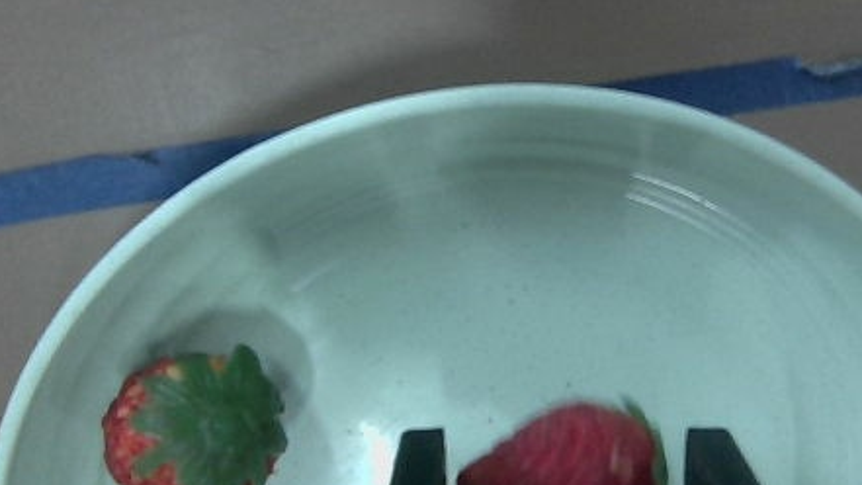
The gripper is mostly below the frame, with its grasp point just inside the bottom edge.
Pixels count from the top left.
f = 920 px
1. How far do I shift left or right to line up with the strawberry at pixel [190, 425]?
Left 6.4 cm.
